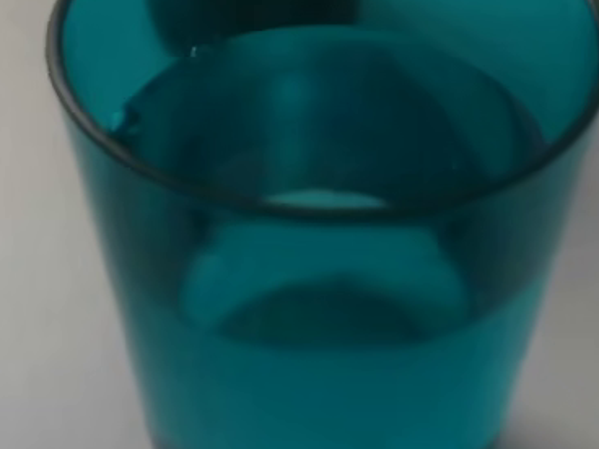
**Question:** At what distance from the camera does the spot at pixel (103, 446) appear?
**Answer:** Roughly 201 millimetres.

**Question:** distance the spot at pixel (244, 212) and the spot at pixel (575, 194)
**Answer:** Close to 154 millimetres.

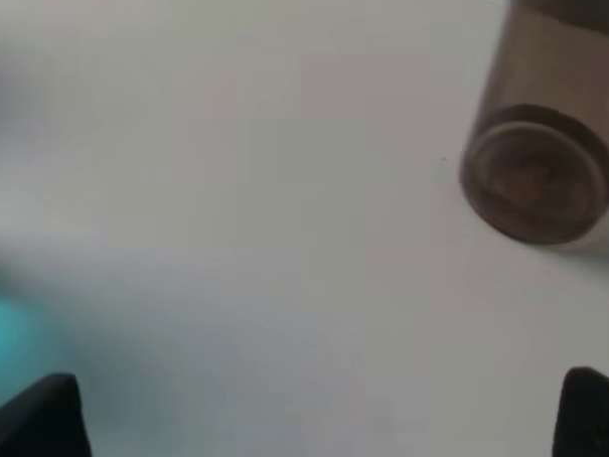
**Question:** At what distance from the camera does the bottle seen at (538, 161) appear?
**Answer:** Roughly 224 millimetres.

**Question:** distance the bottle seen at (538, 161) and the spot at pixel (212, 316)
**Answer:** Close to 135 millimetres.

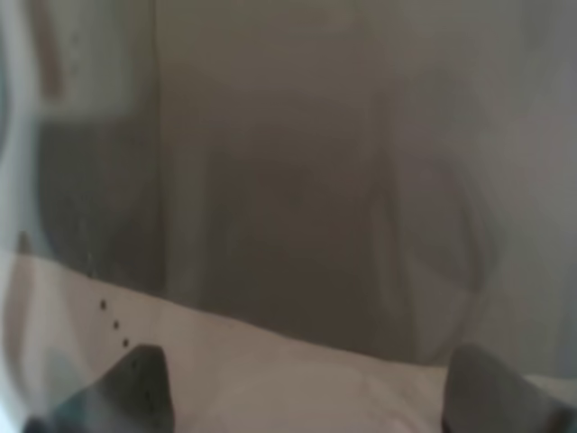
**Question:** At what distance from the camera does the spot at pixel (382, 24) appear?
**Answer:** Roughly 306 millimetres.

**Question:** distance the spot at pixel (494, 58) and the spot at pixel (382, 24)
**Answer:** Close to 66 millimetres.

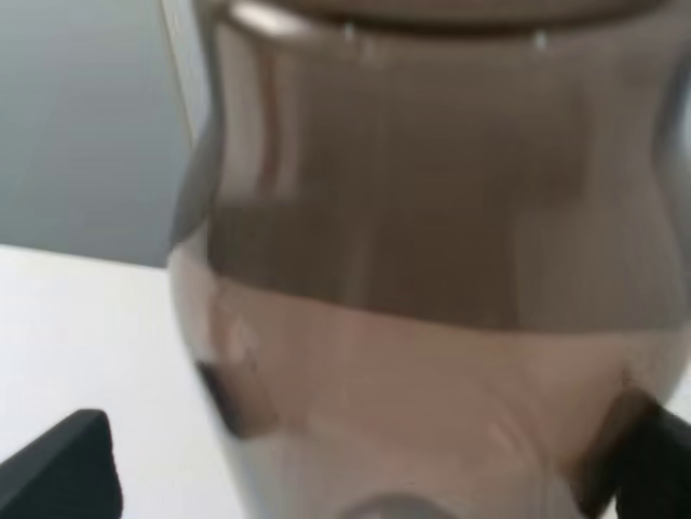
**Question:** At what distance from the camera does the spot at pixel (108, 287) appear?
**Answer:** Roughly 304 millimetres.

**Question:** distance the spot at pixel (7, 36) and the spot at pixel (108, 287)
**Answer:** Close to 189 millimetres.

